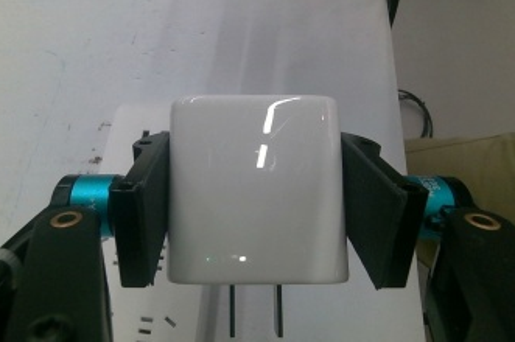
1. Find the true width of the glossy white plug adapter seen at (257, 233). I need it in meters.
About 0.047 m
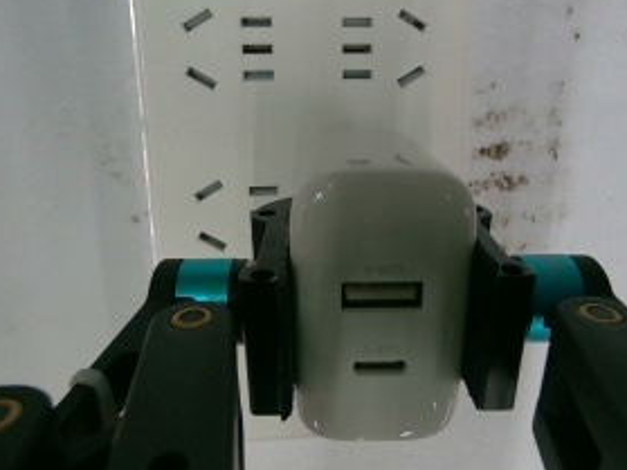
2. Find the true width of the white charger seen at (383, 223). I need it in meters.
About 0.031 m
